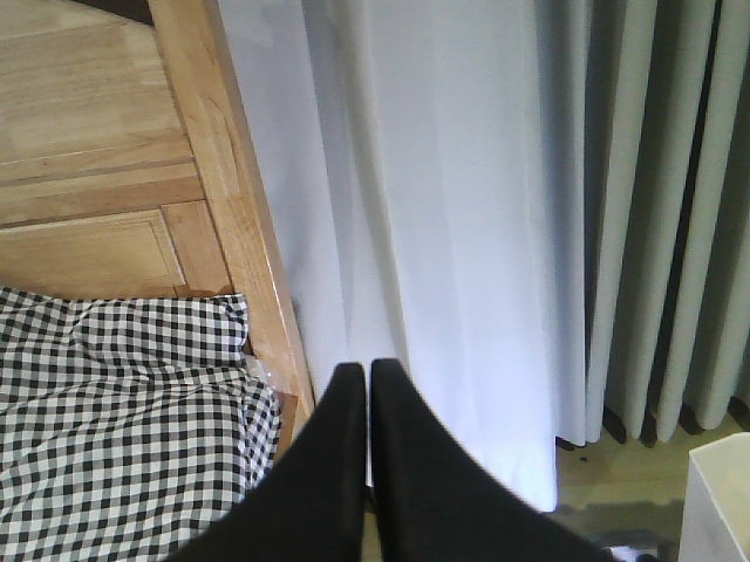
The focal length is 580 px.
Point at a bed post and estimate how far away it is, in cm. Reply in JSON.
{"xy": [191, 35], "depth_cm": 67.1}
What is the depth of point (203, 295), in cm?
84.8
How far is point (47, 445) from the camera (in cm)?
66.8
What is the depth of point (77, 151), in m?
0.74
